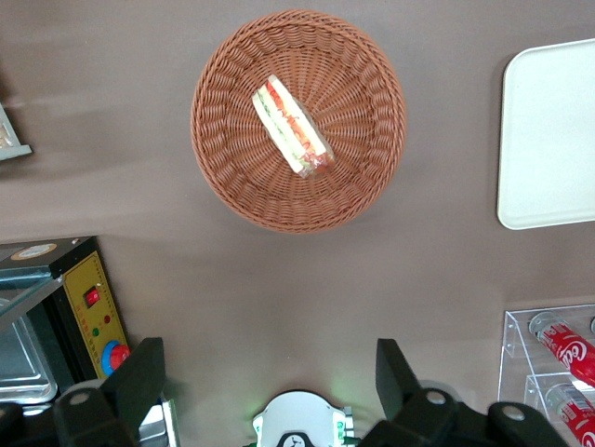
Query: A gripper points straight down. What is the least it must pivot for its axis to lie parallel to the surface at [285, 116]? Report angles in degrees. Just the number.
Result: 47
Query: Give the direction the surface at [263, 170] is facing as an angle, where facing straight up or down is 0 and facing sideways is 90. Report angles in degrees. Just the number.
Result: 2
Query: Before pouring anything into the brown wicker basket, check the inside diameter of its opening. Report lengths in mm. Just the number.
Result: 271
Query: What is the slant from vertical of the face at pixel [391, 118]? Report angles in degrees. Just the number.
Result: 27
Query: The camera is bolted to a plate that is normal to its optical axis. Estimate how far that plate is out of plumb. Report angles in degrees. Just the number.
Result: 70
